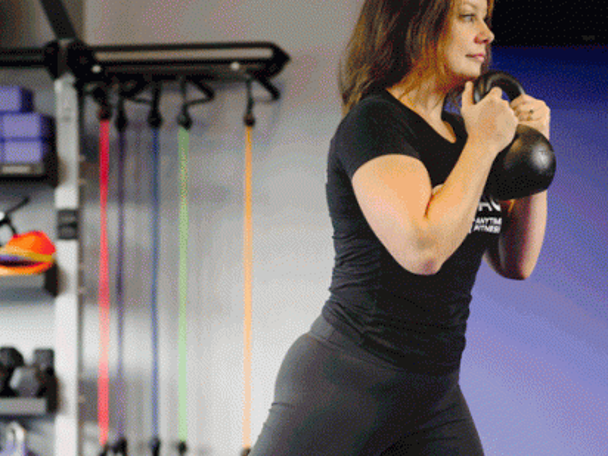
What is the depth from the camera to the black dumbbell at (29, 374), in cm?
498.4
